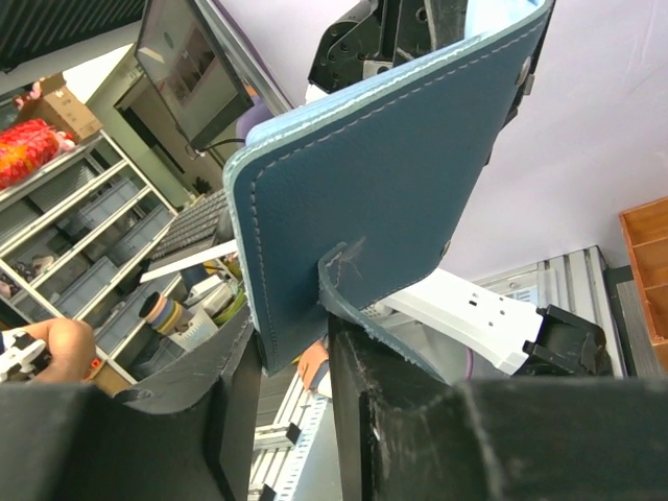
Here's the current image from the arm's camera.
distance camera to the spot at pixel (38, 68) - 149.0 inches
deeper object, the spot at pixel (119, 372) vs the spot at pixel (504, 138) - the spot at pixel (119, 372)
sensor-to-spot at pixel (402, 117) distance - 4.1 inches
